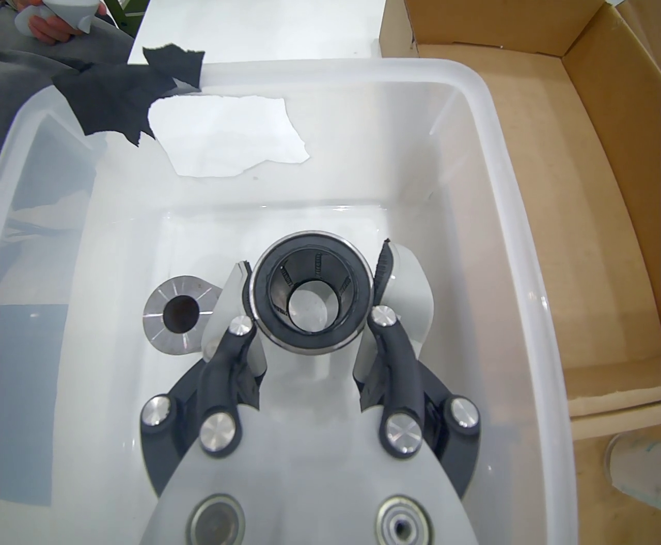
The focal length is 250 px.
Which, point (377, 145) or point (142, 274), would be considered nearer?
point (377, 145)

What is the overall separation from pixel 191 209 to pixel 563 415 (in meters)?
0.226

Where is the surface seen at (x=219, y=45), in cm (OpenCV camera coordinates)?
(-10.7, -22.4, 24.1)

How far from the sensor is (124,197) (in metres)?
0.158

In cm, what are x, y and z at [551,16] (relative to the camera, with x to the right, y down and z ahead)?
(22.0, -23.6, 19.9)

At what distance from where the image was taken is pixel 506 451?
76 mm

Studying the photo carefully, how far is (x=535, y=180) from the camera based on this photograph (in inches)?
7.62

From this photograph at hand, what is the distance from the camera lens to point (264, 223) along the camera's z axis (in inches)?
7.34

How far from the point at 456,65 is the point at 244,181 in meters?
0.129

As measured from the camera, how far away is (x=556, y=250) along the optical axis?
0.178 metres

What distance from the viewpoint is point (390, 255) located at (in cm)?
10.6

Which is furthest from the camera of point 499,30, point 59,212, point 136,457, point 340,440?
point 499,30

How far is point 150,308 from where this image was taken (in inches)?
4.69

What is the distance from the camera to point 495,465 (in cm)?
8.1

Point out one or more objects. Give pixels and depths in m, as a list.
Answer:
- flat metal disc [178,337]: 0.115 m
- round metal bearing [312,296]: 0.168 m

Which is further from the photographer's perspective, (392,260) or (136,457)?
(136,457)

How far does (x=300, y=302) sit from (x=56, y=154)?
0.149 metres

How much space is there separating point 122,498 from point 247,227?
0.617ft
